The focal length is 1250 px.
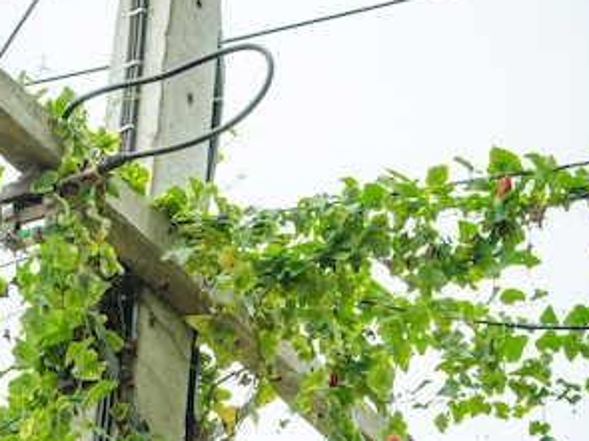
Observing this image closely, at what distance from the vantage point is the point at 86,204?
2572mm

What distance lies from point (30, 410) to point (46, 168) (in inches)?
20.2

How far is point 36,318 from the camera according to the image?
2474 millimetres

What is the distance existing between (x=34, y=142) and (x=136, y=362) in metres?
0.53

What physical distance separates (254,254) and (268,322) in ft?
0.56

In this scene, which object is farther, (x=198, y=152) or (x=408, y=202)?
(x=198, y=152)

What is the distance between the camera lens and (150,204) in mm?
2782

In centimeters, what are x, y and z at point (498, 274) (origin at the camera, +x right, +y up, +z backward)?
(42, -11, -260)

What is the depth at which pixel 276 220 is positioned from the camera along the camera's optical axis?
269 cm

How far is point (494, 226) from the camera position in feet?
8.47

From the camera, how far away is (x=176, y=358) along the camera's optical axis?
2832mm

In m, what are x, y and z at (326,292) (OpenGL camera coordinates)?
(0.07, -0.15, -2.67)

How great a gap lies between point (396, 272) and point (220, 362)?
45cm

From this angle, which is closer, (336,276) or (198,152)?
(336,276)

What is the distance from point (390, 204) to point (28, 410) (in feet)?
2.83

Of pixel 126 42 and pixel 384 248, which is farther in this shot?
pixel 126 42

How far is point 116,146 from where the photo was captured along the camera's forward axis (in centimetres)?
282

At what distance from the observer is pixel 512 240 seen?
258cm

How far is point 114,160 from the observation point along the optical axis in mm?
2580

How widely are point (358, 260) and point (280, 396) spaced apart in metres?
0.62

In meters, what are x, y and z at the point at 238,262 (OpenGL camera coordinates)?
(-0.12, -0.09, -2.65)
